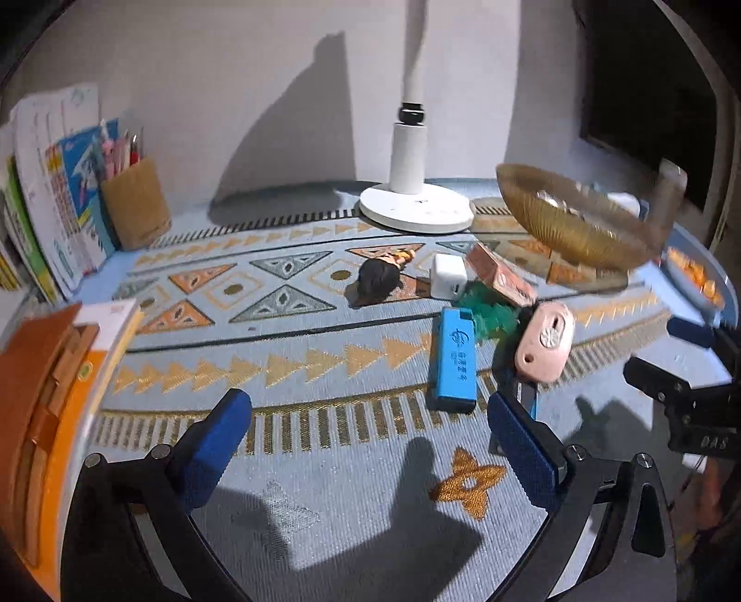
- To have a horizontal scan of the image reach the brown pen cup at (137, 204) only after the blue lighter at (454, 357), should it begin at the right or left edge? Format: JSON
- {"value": "right"}
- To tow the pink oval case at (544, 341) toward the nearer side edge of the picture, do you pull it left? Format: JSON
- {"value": "no"}
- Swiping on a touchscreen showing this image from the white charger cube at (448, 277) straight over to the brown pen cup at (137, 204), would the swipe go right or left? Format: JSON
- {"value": "left"}
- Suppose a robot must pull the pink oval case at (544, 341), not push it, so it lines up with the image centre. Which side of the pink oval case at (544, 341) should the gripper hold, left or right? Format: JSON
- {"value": "left"}
